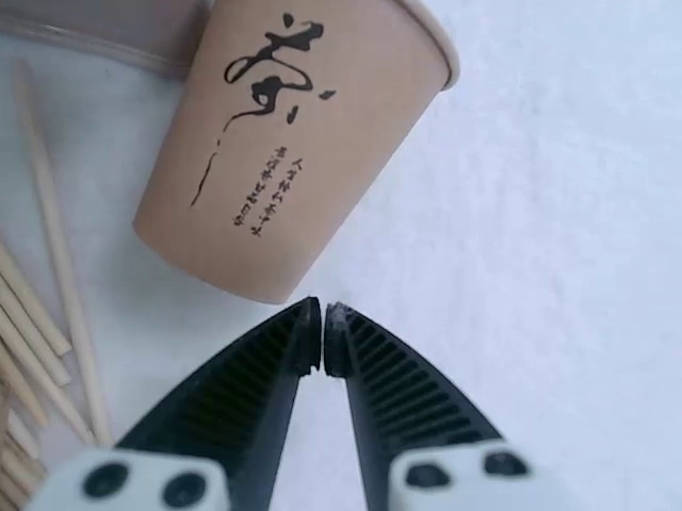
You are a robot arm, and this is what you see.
Distance from point (525, 132) to point (464, 297), in m? 0.068
Depth check: which is nearer the camera, point (146, 233) or point (420, 208)? point (146, 233)
At what distance from the camera does point (464, 297) appear, in m? 0.186
is the camera less than 0.13 meters away from point (514, 352)
Reply YES or NO. NO
Can you tell how far point (525, 132) is from the camera, in m? 0.188
Along the viewing direction, how far away is point (63, 335), in m? 0.175
From where this photo was taken, how far away is point (389, 196), in m? 0.184
